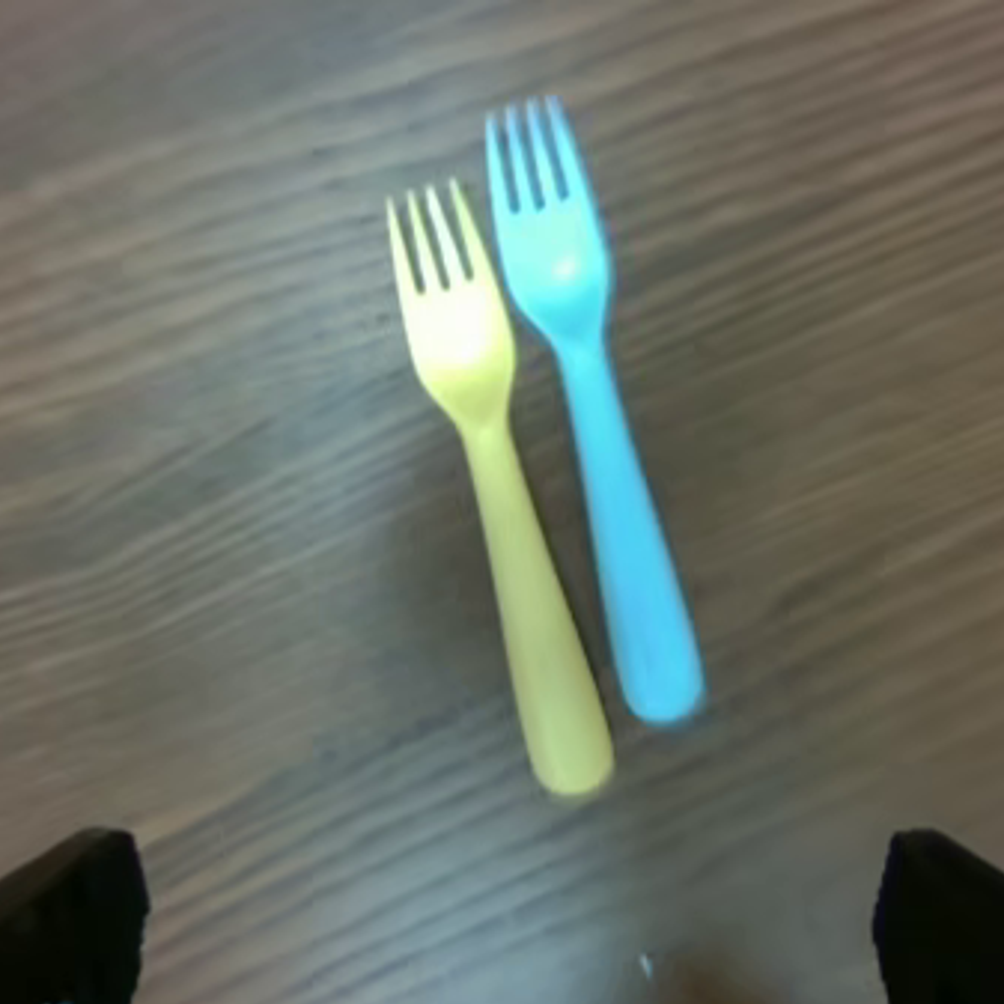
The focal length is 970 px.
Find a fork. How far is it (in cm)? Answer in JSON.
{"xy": [460, 341], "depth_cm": 24.1}
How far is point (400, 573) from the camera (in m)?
0.256
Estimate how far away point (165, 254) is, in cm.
24.1
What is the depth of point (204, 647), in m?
0.258
